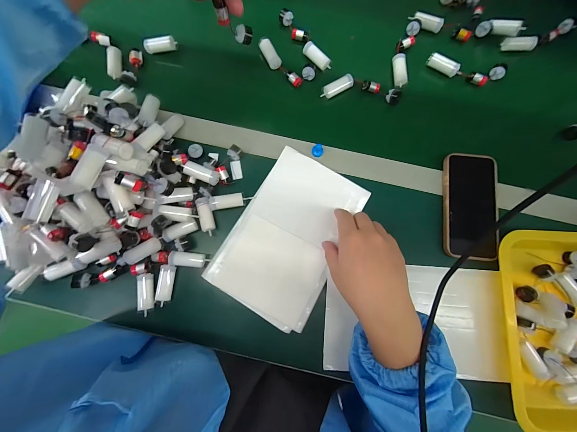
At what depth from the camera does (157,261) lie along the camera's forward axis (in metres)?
0.35

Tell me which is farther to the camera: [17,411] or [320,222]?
[320,222]

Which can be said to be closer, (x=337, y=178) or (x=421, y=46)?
(x=337, y=178)

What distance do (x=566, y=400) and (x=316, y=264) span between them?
1.191 feet

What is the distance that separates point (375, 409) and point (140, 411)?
0.740ft

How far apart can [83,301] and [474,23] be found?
81.6 centimetres

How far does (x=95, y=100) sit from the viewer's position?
353 millimetres

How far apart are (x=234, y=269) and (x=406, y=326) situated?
9.23 inches

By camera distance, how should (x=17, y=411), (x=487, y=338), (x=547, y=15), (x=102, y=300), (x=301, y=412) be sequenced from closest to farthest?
(x=17, y=411) < (x=301, y=412) < (x=487, y=338) < (x=102, y=300) < (x=547, y=15)

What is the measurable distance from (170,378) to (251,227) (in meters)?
0.21

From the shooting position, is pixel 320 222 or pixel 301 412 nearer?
pixel 301 412

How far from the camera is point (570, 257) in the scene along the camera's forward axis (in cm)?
36.3

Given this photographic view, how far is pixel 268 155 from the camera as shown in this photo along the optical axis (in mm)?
388

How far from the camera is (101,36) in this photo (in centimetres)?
42.1

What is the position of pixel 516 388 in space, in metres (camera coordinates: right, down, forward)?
(0.290, 0.220, 0.316)

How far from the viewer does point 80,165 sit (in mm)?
264

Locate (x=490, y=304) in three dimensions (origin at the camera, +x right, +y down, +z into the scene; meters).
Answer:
(0.280, 0.123, 0.344)

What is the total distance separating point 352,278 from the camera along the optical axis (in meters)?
0.28

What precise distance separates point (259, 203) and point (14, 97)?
268 mm

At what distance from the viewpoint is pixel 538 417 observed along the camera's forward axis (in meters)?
0.50

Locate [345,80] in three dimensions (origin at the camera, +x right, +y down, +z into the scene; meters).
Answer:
(0.094, -0.224, 0.409)

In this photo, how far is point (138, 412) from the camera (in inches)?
6.77

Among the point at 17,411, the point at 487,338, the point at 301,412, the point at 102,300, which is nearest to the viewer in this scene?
the point at 17,411
